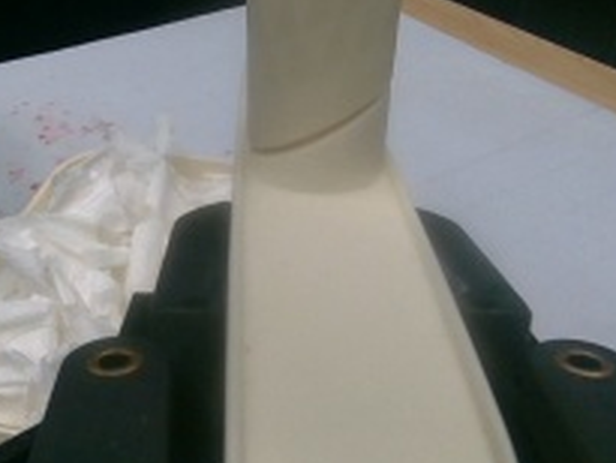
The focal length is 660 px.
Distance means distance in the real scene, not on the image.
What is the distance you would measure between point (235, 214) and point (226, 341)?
0.02 m

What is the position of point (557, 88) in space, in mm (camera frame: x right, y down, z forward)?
(164, -95, 449)

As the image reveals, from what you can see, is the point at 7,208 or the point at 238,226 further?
the point at 7,208

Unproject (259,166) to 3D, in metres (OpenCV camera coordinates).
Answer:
(-0.008, -0.011, 0.108)

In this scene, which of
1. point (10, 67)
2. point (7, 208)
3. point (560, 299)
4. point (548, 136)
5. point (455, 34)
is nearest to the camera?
point (560, 299)

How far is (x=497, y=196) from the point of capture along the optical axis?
350 millimetres

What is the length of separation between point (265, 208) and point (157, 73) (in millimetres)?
377

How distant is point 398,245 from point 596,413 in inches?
1.36

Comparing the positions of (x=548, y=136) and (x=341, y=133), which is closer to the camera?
(x=341, y=133)

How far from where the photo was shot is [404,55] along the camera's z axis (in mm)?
481

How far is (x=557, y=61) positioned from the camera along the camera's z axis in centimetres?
51.9

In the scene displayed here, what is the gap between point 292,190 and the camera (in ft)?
0.34

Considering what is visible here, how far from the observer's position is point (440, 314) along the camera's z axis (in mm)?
82

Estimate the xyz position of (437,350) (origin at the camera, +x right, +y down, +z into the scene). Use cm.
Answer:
(1.5, 1.4, 7.7)

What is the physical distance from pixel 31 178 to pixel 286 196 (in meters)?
0.29

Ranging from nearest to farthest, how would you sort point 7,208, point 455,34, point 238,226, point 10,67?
1. point 238,226
2. point 7,208
3. point 10,67
4. point 455,34

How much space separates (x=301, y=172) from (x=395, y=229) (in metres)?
0.02

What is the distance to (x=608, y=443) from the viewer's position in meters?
0.06

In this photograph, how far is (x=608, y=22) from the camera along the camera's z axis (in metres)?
1.58

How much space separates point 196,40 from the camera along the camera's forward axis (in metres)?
0.49

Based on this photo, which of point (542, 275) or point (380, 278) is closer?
point (380, 278)

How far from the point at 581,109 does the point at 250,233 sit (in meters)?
0.39

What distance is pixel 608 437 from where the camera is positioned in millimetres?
62
